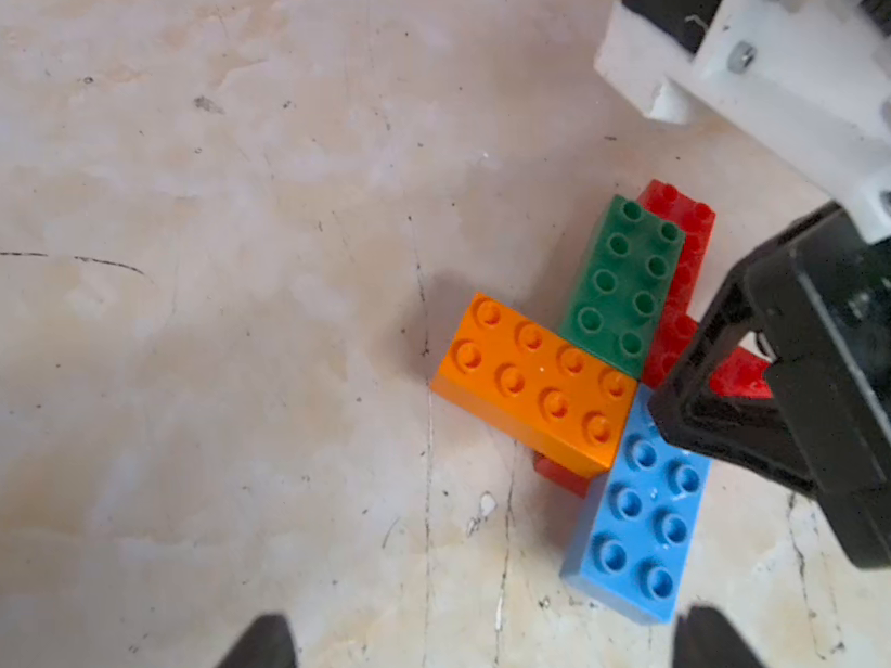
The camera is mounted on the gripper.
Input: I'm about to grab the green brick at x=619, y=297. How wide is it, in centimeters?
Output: That'd be about 3 centimeters.
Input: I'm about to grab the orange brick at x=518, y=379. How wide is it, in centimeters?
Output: That'd be about 3 centimeters.
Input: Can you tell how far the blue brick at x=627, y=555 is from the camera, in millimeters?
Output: Around 221 millimeters.
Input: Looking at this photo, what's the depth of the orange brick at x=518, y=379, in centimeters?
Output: Maybe 24 centimeters.
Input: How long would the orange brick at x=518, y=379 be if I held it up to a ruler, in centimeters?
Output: Looks like 6 centimeters.
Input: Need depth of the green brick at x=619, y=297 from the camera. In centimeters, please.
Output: The camera is 26 centimeters from the green brick at x=619, y=297.
